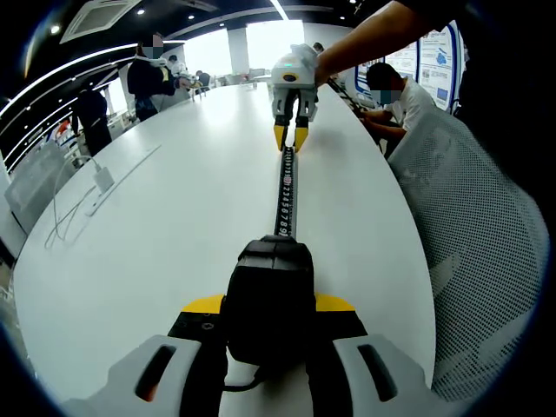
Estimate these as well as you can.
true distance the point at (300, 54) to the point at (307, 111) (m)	0.115
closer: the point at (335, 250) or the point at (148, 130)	point at (335, 250)
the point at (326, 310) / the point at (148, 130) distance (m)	0.900
